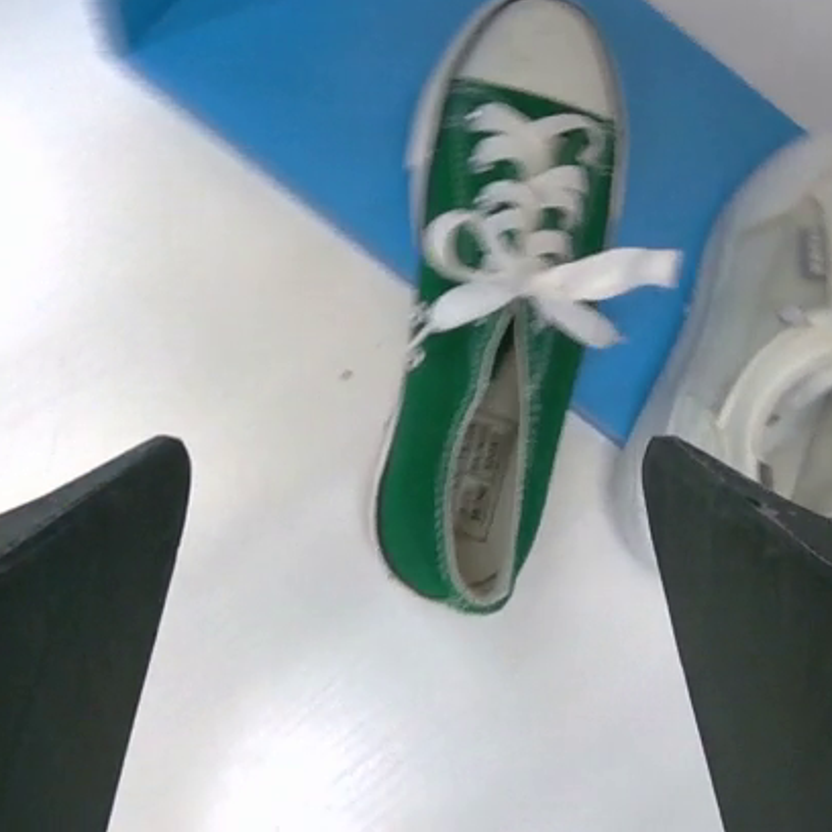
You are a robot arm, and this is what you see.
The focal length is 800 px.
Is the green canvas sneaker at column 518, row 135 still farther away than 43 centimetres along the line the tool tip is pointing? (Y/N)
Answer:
N
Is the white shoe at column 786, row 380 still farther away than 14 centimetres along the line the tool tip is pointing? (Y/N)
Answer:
N
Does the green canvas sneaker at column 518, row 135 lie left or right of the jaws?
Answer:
Right, that's it.
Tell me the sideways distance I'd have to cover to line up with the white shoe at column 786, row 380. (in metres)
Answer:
For the white shoe at column 786, row 380: 0.137 metres to the right.
